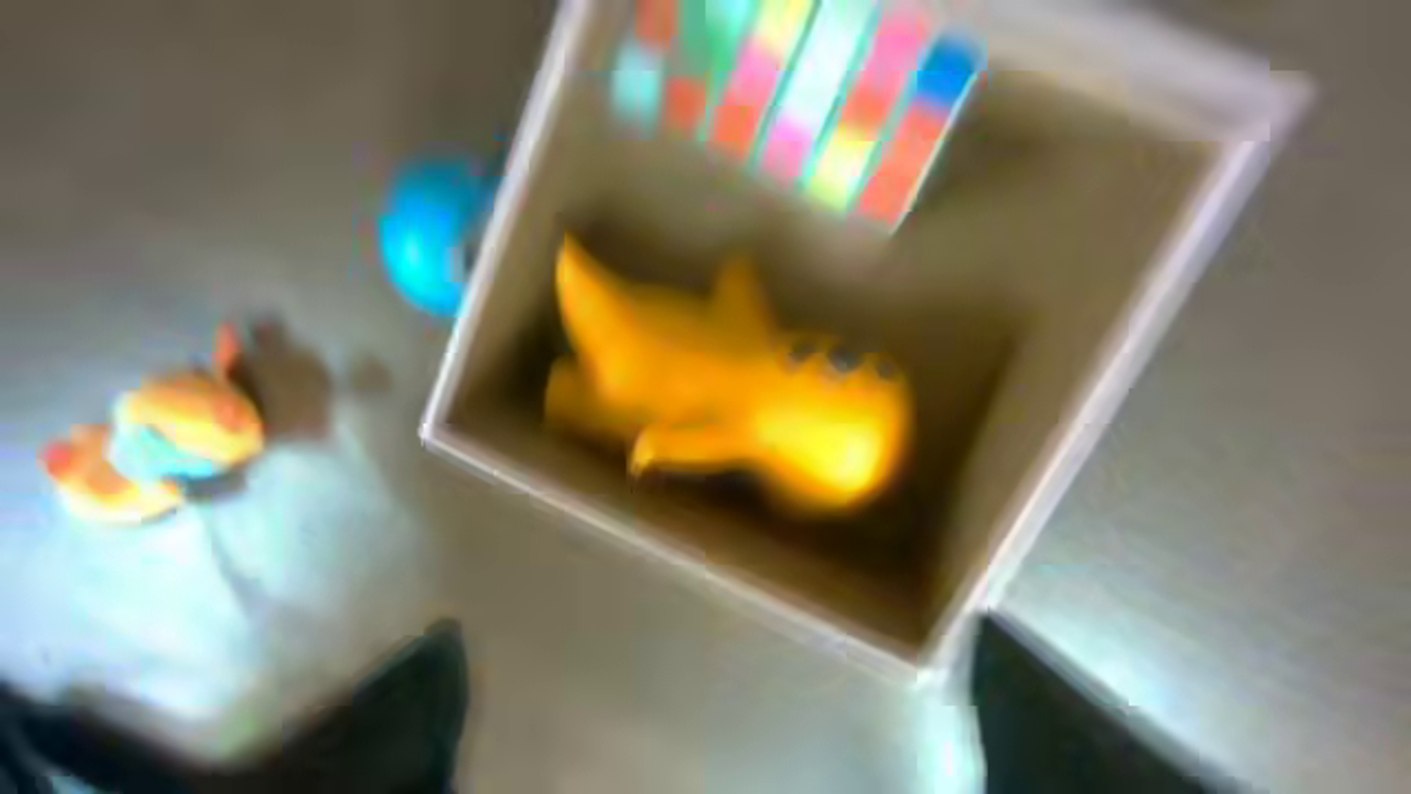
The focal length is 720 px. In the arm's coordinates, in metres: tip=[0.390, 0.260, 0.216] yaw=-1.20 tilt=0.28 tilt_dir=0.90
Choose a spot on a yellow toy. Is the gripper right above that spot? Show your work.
Yellow toy: pixel (728, 387)
Going straight down, the gripper lands at: (768, 412)
Error right in the picture ≈ -0.014 m
Error up in the picture ≈ 0.008 m
Picture right, in the arm's axes = (cos(yaw), sin(yaw)) = (cos(-1.20), sin(-1.20)) = (0.362, -0.932)
Picture up, in the arm's axes = (-sin(yaw), cos(yaw)) = (0.932, 0.362)
Move = error right · picture right + error up · picture up = -0.014 · (0.362, -0.932) + 0.008 · (0.932, 0.362) = (0.002, 0.016) m
New position = tip + move = (0.390, 0.260) + (0.002, 0.016) = (0.392, 0.276) m
Length of the move = √(0.002² + 0.016²) = 0.016 m
Lined up (within 0.02 m)? 0.016 < 0.02, so yes
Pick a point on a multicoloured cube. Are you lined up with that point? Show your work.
Multicoloured cube: pixel (794, 78)
Going straight down, the gripper lands at: (768, 412)
Error right in the picture ≈ 0.005 m
Error up in the picture ≈ 0.111 m
Picture right, in the arm's axes = (cos(yaw), sin(yaw)) = (cos(-1.20), sin(-1.20)) = (0.362, -0.932)
Picture up, in the arm's axes = (-sin(yaw), cos(yaw)) = (0.932, 0.362)
Move = error right · picture right + error up · picture up = 0.005 · (0.362, -0.932) + 0.111 · (0.932, 0.362) = (0.105, 0.036) m
New position = tip + move = (0.390, 0.260) + (0.105, 0.036) = (0.495, 0.296) m
Length of the move = √(0.105² + 0.036²) = 0.111 m
Lined up (within 0.02 m)? 0.111 ≥ 0.02, so no
